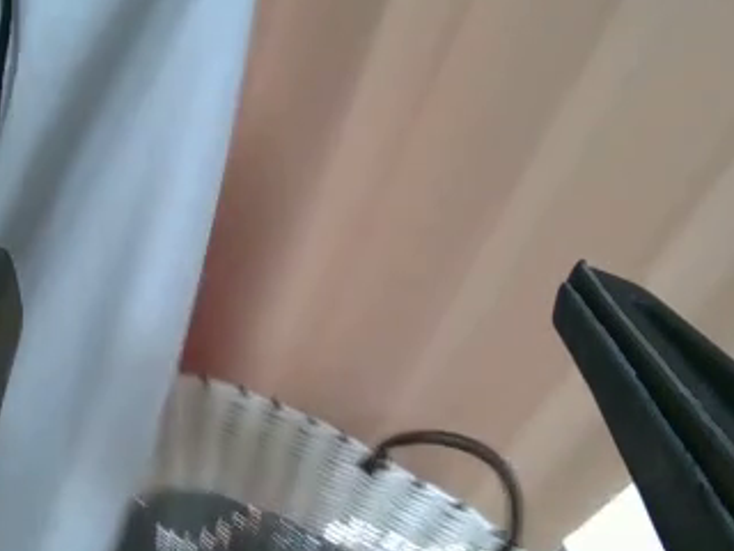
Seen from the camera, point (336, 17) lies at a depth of 0.626 meters.
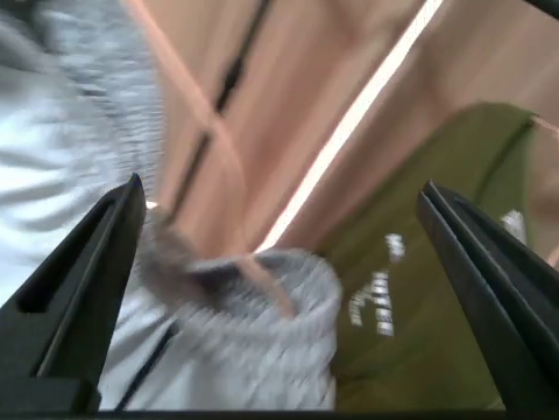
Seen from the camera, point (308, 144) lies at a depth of 0.710 meters.
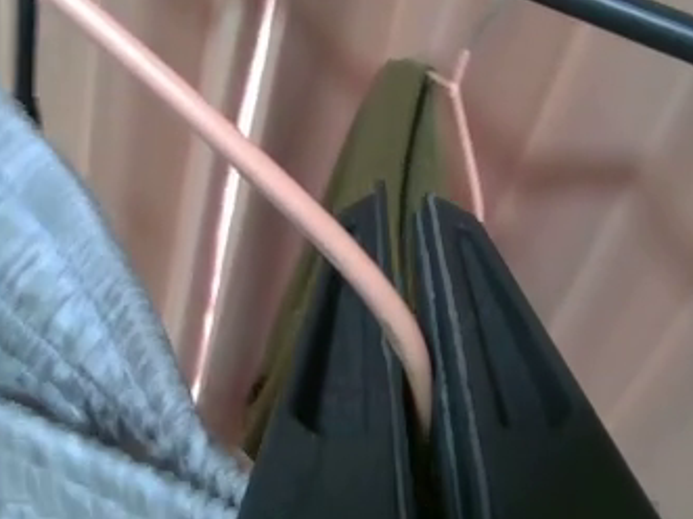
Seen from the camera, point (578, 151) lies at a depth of 0.575 meters.
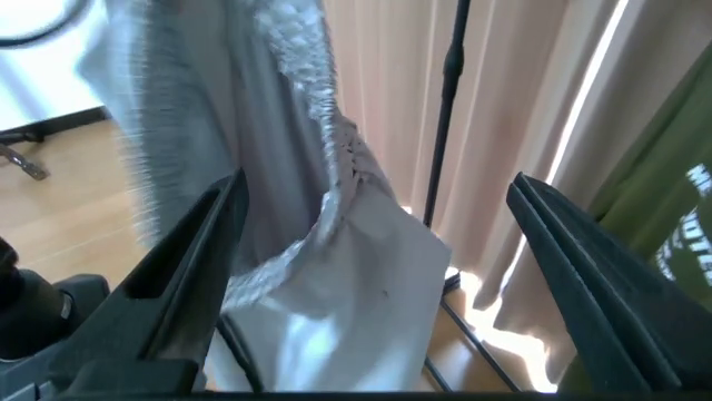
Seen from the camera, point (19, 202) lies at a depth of 1.659 meters.
